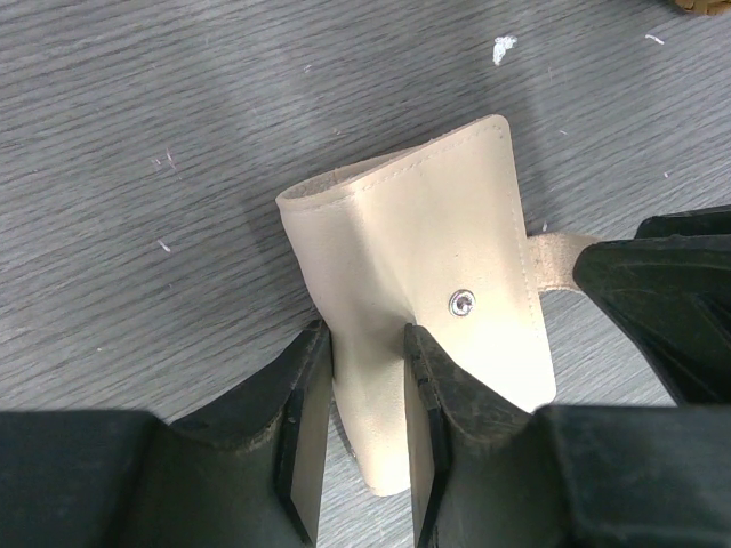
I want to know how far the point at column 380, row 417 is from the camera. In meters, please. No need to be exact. ~0.15 m
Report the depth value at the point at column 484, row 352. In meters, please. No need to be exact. ~0.16 m
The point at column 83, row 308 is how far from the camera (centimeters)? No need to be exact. ~13 cm
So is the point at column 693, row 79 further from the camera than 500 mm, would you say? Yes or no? no
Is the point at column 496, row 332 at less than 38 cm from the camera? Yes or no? yes
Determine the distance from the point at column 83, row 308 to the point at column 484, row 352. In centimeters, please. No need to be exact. ~12 cm
